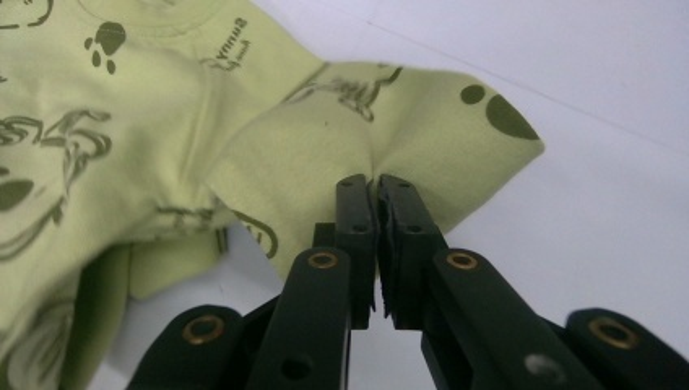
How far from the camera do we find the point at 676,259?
173 millimetres

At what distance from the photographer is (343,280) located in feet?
0.218

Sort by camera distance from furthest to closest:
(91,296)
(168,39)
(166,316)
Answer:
(168,39)
(166,316)
(91,296)

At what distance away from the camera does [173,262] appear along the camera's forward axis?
0.162 meters

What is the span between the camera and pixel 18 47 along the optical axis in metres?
0.185

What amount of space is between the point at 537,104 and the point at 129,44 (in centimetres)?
22.0

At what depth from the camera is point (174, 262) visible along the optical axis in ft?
0.531

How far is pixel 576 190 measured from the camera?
180 millimetres

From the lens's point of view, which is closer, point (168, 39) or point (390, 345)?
point (390, 345)

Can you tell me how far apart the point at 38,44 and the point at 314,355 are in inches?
9.15

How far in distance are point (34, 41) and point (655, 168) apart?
13.13 inches

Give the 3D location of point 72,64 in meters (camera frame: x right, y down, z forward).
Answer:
(-0.140, -0.067, 0.181)

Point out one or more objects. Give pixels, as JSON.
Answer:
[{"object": "sleeve", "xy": [423, 122]}]

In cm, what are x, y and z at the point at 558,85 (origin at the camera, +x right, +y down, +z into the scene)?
(11.7, -6.0, 19.2)

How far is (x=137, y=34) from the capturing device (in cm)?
19.0

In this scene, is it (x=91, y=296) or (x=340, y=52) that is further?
(x=340, y=52)

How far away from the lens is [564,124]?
18.7 cm

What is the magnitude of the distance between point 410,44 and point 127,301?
198mm
